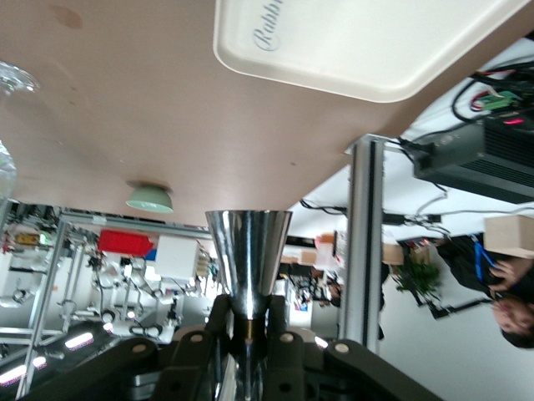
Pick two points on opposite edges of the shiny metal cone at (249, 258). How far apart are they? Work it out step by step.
Real size ≈ 4.7 cm
Edge pixels: (249, 210), (249, 319)
Size in the image = 319 - 210 = 109 px
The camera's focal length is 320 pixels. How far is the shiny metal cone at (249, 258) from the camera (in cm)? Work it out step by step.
Depth = focal length * real size / size in the image = 320 * 4.7 / 109 = 13.8 cm
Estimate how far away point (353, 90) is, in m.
0.374
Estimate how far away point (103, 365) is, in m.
0.101
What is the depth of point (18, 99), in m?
0.495
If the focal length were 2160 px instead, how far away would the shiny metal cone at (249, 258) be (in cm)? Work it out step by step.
Depth = focal length * real size / size in the image = 2160 * 4.7 / 109 = 93.1 cm
